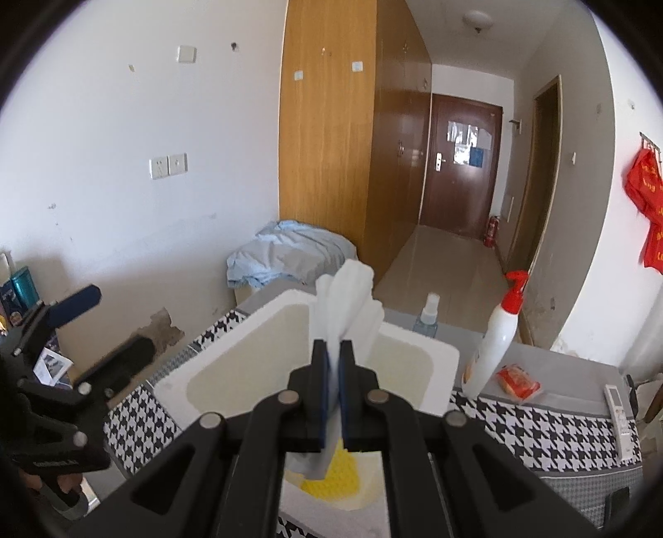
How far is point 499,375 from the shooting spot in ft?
1.072

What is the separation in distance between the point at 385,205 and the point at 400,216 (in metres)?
0.634

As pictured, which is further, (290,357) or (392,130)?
(392,130)

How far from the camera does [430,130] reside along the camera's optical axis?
2.888 m

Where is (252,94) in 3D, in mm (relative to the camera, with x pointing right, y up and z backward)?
(-419, 991, -1028)

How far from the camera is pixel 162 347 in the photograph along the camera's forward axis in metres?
0.976

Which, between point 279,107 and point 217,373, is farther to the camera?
point 279,107

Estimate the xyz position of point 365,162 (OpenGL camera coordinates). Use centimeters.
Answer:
(17.3, 61.4, -120.1)

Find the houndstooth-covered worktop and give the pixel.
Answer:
(538, 431)

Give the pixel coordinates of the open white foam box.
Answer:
(174,385)

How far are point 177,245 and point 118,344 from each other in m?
0.520

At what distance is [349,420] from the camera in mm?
70

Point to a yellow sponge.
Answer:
[331,475]

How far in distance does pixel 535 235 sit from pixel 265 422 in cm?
263.0

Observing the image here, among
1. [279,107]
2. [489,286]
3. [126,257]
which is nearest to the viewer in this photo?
[126,257]

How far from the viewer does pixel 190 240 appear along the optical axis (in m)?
1.031

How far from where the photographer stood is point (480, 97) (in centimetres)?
232.2

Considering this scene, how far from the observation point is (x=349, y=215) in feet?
4.539

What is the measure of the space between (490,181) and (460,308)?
88.65 inches

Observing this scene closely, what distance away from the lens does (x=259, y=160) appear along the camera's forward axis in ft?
4.157
